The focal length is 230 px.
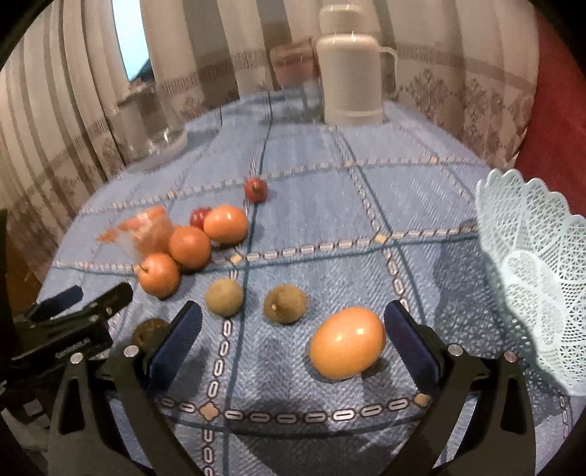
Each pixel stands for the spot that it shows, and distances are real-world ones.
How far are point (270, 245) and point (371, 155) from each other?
7.47 inches

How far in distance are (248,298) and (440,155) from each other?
31.6 cm

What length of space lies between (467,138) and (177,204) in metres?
0.847

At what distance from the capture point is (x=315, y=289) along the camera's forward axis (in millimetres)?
161

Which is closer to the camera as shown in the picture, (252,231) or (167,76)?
(252,231)

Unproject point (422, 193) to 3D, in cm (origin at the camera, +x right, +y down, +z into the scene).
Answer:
(14.3, -5.0, 21.1)

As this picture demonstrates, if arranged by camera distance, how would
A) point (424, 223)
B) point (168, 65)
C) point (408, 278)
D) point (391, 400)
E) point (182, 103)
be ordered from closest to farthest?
point (391, 400), point (408, 278), point (424, 223), point (168, 65), point (182, 103)

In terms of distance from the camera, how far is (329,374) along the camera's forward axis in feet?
0.313

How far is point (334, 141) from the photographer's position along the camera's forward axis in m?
0.318

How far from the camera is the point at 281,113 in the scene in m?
0.467

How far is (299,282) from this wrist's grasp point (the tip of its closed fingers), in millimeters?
38

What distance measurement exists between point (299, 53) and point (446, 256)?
0.393 metres

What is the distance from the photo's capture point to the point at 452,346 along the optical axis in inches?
2.41

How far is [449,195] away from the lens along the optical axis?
0.202 meters

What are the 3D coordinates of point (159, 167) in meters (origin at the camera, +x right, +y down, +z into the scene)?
(-0.280, -0.153, 0.406)

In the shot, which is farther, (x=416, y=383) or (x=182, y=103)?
(x=182, y=103)

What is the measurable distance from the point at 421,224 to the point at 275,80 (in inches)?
21.31

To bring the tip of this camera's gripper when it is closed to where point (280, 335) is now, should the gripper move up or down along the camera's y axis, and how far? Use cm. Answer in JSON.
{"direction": "down", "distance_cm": 2.7}

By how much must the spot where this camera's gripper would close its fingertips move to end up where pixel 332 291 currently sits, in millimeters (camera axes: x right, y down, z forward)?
(29, 1, 27)

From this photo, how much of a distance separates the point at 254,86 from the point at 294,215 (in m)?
0.432

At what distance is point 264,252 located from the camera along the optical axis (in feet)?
0.637

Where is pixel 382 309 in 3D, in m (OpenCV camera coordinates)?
(0.062, 0.047, 0.138)

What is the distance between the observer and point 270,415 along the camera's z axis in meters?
0.099

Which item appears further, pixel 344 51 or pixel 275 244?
pixel 344 51

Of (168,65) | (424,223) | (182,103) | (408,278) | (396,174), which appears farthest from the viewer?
(182,103)

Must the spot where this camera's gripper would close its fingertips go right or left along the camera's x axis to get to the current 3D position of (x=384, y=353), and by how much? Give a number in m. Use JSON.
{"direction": "right", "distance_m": 0.057}

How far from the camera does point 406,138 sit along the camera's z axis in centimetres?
30.4
